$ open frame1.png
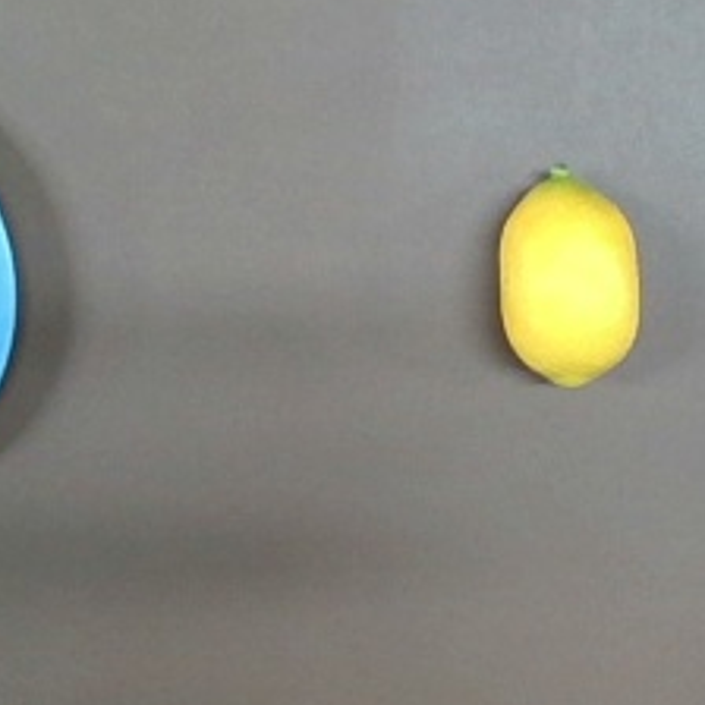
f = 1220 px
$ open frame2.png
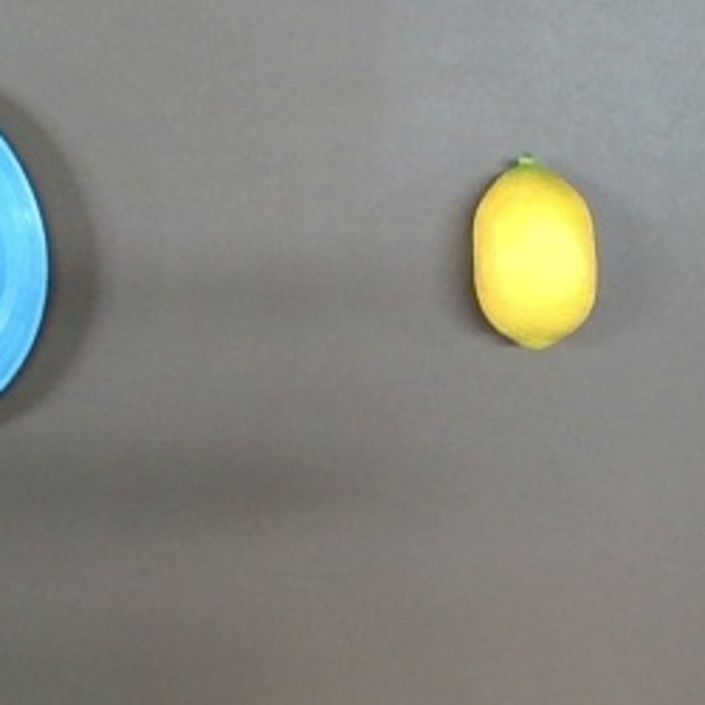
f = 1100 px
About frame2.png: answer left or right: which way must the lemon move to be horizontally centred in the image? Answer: left
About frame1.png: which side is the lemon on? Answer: right
